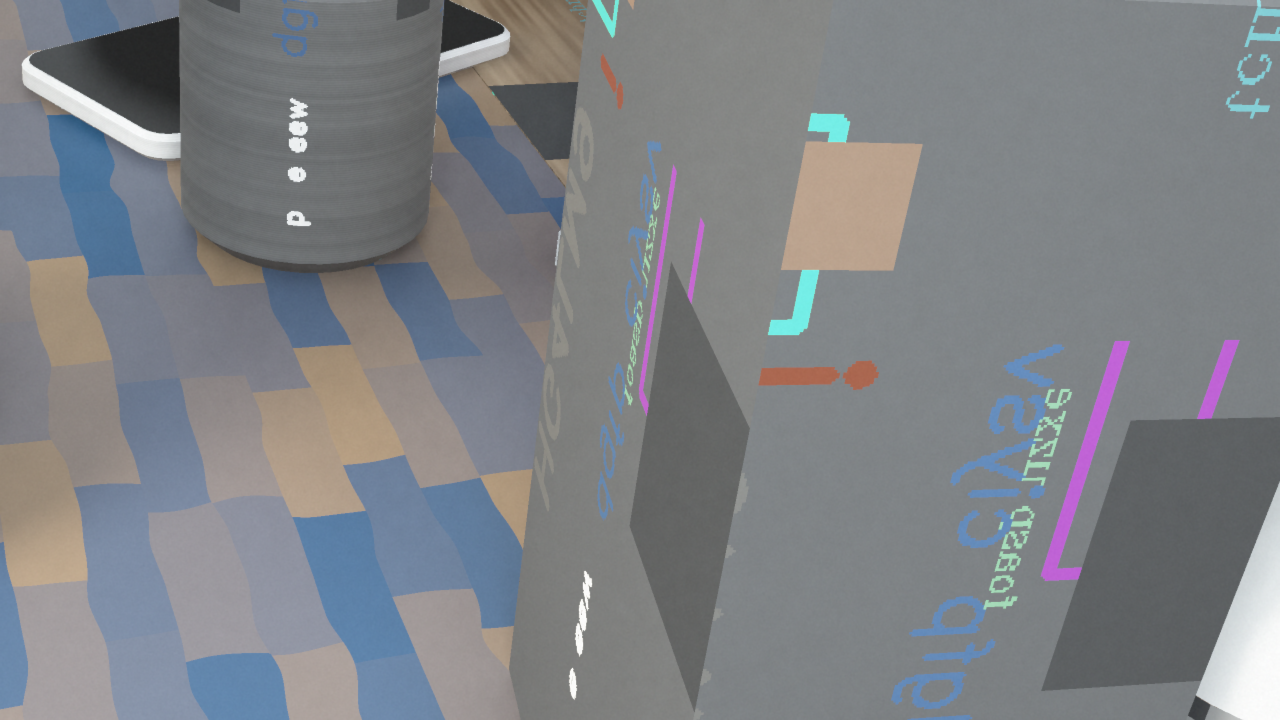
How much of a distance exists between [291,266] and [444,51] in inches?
5.48

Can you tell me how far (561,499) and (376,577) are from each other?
0.262ft

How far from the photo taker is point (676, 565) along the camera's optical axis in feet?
0.725

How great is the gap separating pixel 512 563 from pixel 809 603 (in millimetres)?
161

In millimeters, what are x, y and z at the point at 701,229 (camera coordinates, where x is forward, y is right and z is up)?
(209, 7, 15)

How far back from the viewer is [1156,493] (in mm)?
211

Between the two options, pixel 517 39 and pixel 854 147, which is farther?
pixel 517 39

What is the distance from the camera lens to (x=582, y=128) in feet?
0.882

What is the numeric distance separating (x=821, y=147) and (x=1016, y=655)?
0.079 meters

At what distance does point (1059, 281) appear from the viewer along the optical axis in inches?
7.49

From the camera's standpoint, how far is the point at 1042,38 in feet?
0.569

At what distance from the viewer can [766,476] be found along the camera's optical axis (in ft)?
0.643

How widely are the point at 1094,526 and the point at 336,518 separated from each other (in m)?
0.195

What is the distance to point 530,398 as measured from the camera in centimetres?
41.4

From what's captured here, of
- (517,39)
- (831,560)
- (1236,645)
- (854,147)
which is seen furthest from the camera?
(517,39)

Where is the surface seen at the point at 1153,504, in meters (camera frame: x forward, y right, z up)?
(0.212, 0.061, -0.017)

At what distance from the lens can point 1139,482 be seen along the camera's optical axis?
20.9 cm

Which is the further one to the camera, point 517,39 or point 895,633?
point 517,39

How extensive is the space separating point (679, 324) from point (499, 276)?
24.7 centimetres

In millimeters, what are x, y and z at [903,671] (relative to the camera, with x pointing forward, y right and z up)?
(218, 32, -38)

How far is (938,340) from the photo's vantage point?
19.1 cm

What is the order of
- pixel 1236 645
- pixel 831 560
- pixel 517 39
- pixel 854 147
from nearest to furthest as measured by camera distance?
1. pixel 854 147
2. pixel 831 560
3. pixel 1236 645
4. pixel 517 39

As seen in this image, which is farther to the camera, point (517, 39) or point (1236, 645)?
point (517, 39)
